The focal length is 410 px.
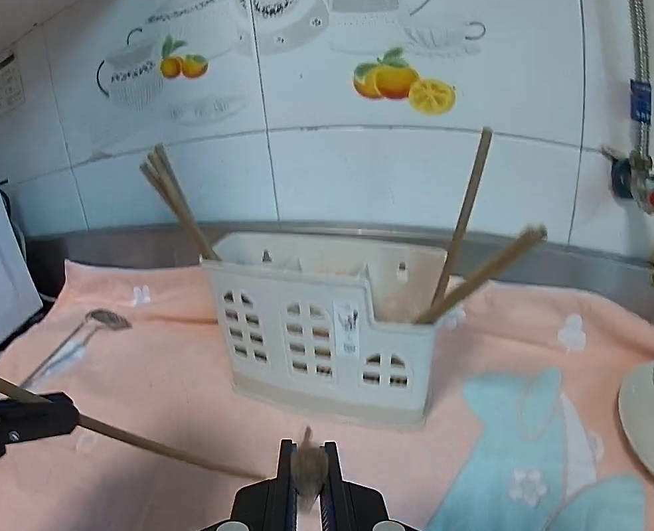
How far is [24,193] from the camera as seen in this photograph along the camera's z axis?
578mm

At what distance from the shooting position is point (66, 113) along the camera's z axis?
482 millimetres

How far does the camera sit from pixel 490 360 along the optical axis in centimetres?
40.2

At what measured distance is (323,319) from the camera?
0.994ft

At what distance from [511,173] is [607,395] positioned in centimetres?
24.7

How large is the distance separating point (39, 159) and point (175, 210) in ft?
1.419

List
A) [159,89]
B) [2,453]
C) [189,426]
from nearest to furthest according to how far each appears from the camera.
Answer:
[2,453] → [189,426] → [159,89]

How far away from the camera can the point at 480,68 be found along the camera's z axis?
0.347m

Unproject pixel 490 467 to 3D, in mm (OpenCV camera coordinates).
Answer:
(137, 157, 284)

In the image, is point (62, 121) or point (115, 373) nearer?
point (115, 373)

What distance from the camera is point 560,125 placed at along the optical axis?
13.55 inches

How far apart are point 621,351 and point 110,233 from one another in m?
0.681

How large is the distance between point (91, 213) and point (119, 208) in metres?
0.064

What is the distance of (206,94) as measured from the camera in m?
0.430

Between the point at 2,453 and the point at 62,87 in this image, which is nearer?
the point at 2,453

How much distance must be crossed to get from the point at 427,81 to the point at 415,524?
38.9 cm

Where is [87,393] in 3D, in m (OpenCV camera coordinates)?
(-0.268, 0.132, 0.382)

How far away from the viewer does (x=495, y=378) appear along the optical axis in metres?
0.380

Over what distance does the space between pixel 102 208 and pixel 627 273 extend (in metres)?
0.687

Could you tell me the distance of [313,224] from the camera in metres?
0.468

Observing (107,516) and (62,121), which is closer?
(107,516)

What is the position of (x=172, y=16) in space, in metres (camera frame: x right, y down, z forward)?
(-0.168, -0.302, 0.391)

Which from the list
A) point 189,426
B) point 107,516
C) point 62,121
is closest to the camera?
point 107,516
